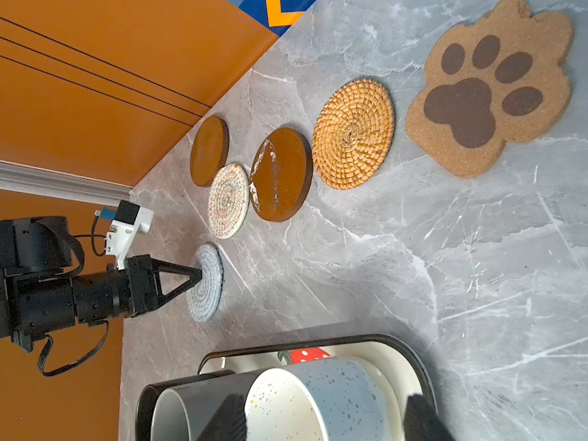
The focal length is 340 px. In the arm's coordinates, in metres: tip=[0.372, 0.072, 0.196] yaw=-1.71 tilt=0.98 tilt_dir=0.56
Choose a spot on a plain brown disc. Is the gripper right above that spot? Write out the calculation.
Plain brown disc: at (282, 169)
Spot straight below the gripper: (515, 346)
Error right in the picture ≈ -0.231 m
Error up in the picture ≈ 0.173 m
Picture right, in the arm's axes = (cos(yaw), sin(yaw)) = (cos(-1.71), sin(-1.71)) = (-0.139, -0.990)
Picture up, in the arm's axes = (-sin(yaw), cos(yaw)) = (0.990, -0.139)
Move = error right × picture right + error up × picture up = -0.231 × (-0.139, -0.990) + 0.173 × (0.990, -0.139) = (0.203, 0.205) m
Target = tip + move = (0.372, 0.072) + (0.203, 0.205) = (0.575, 0.277) m
Distance to move = √(0.203² + 0.205²) = 0.289 m
Lined up (within 0.02 m)? 0.289 ≥ 0.02, so no
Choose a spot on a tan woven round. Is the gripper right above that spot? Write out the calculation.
Tan woven round: at (356, 121)
Spot straight below the gripper: (515, 346)
Error right in the picture ≈ -0.123 m
Error up in the picture ≈ 0.195 m
Picture right, in the arm's axes = (cos(yaw), sin(yaw)) = (cos(-1.71), sin(-1.71)) = (-0.139, -0.990)
Picture up, in the arm's axes = (-sin(yaw), cos(yaw)) = (0.990, -0.139)
Move = error right × picture right + error up × picture up = -0.123 × (-0.139, -0.990) + 0.195 × (0.990, -0.139) = (0.210, 0.095) m
Target = tip + move = (0.372, 0.072) + (0.210, 0.095) = (0.582, 0.167) m
Distance to move = √(0.210² + 0.095²) = 0.230 m
Lined up (within 0.02 m)? 0.230 ≥ 0.02, so no
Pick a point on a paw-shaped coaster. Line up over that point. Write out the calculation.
Paw-shaped coaster: at (496, 92)
Spot straight below the gripper: (515, 346)
Error right in the picture ≈ 0.009 m (measured in the arm's xy plane; from this camera angle, the point appears left of the landing spot)
Error up in the picture ≈ 0.169 m
Picture right, in the arm's axes = (cos(yaw), sin(yaw)) = (cos(-1.71), sin(-1.71)) = (-0.139, -0.990)
Picture up, in the arm's axes = (-sin(yaw), cos(yaw)) = (0.990, -0.139)
Move = error right × picture right + error up × picture up = 0.009 × (-0.139, -0.990) + 0.169 × (0.990, -0.139) = (0.166, -0.032) m
Target = tip + move = (0.372, 0.072) + (0.166, -0.032) = (0.538, 0.040) m
Distance to move = √(0.166² + (-0.032)²) = 0.169 m
Lined up before moving (within 0.02 m)? 0.169 ≥ 0.02, so no
